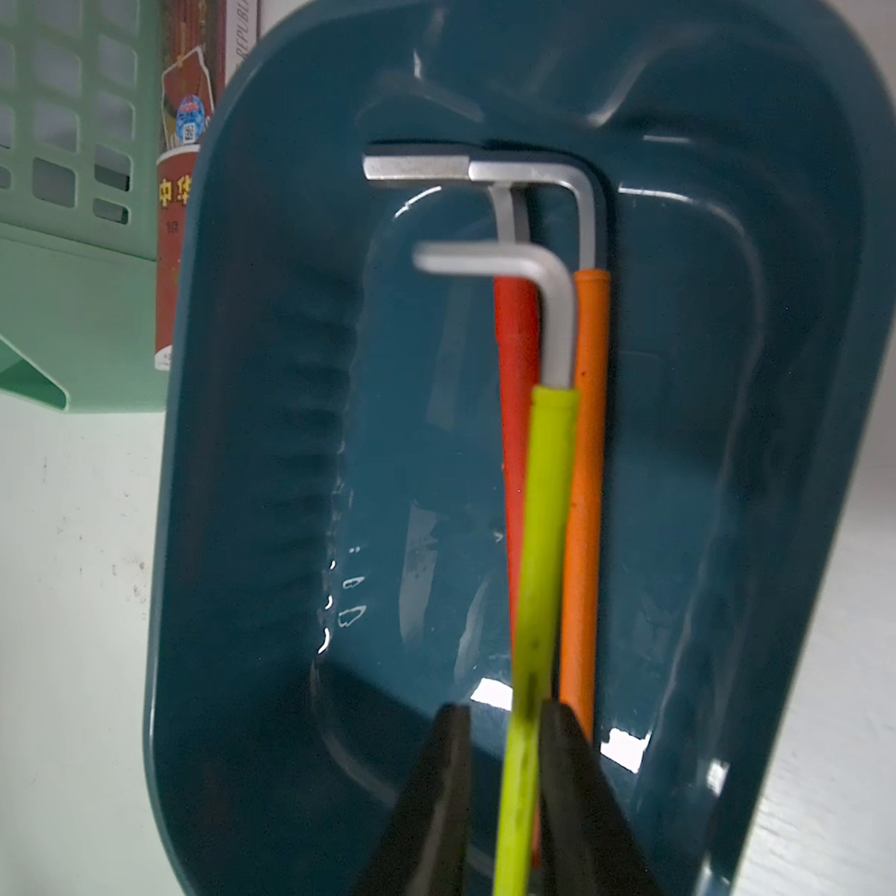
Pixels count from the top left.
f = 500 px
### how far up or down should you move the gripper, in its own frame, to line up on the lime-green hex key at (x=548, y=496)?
Shift 4.3 centimetres up.

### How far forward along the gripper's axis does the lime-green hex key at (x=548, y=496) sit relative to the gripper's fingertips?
Estimated 1.0 centimetres.

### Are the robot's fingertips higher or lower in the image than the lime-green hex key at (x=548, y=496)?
The robot's fingertips are lower in the image.

